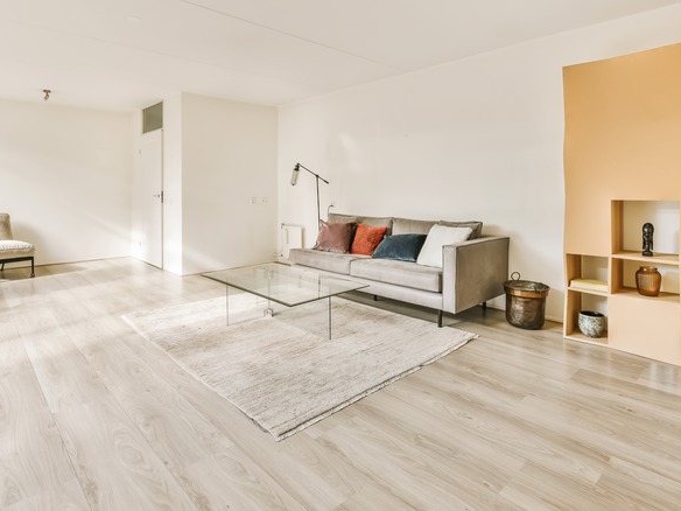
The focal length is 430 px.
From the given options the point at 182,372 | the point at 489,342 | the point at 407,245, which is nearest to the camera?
the point at 182,372

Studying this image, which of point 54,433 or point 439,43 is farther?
point 439,43

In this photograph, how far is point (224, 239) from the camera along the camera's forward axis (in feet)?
20.6

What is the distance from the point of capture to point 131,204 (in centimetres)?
744

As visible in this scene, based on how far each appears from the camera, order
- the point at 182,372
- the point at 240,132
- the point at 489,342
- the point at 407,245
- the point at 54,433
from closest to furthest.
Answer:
the point at 54,433
the point at 182,372
the point at 489,342
the point at 407,245
the point at 240,132

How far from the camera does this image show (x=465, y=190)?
14.6ft

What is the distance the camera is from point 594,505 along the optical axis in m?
1.62

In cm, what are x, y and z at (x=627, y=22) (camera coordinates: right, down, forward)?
(220, -178, 335)

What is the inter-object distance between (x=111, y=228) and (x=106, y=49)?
3967mm

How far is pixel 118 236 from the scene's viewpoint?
7.38 meters

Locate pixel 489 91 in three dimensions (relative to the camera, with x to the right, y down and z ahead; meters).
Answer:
(1.43, -1.58, 4.18)

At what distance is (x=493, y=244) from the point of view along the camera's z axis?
12.9 feet

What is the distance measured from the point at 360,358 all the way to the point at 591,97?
2.57m

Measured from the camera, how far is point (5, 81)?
5139 millimetres

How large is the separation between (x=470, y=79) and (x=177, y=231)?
413 cm

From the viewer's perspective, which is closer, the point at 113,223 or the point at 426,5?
the point at 426,5

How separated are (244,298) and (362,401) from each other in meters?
2.56

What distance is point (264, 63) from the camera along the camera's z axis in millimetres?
4499

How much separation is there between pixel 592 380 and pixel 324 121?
14.9 ft

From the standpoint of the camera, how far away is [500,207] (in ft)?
13.7

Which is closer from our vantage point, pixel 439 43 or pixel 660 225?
pixel 660 225

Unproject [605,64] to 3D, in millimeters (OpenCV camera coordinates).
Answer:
(1919, -1380, 3158)

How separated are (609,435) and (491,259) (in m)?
2.02
